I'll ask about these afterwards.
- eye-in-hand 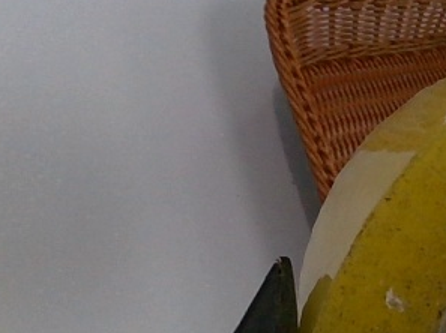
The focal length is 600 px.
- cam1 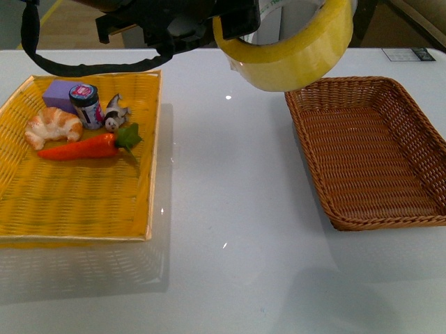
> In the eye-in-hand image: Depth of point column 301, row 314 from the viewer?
From the lens, point column 301, row 314 is about 8.6 cm away.
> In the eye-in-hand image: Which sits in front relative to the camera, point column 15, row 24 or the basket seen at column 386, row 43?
In the comparison between point column 15, row 24 and the basket seen at column 386, row 43, the closer to the camera is point column 15, row 24.
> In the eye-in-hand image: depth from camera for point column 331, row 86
The range from the camera to point column 331, row 86 is 44.6 cm.
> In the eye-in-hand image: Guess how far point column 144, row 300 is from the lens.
The camera sees point column 144, row 300 at a depth of 36.4 cm.
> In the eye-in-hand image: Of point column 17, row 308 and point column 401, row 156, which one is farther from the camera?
Ranking point column 401, row 156 and point column 17, row 308 by depth, the farther comes out as point column 17, row 308.
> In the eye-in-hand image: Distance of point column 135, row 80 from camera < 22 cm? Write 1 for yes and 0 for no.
0
